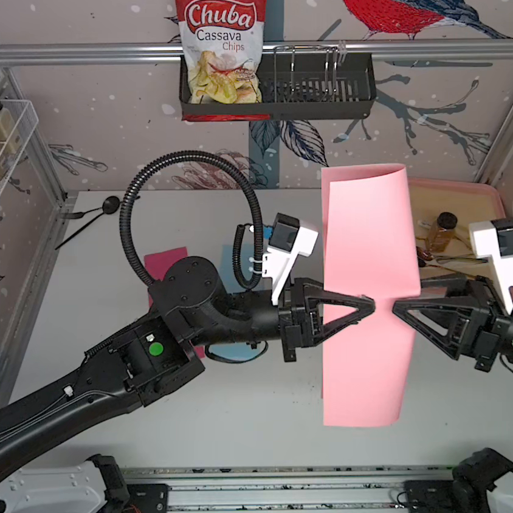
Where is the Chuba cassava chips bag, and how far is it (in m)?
(220, 24), 0.833 m
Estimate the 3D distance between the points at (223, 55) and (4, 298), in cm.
73.4
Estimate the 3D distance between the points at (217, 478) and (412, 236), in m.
0.588
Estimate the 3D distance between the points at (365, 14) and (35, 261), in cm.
99.0
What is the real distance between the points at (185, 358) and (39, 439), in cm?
15.5
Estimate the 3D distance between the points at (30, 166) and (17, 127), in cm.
31.0
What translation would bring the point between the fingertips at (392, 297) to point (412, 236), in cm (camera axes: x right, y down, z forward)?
0.9, -6.9, -3.7
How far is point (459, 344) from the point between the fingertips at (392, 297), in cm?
8.2
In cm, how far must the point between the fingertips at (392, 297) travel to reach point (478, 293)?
8.6
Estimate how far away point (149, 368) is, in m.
0.464
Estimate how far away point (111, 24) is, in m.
0.931
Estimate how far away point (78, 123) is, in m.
1.132
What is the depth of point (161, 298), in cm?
43.2
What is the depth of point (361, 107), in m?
0.940
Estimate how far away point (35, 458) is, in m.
0.433
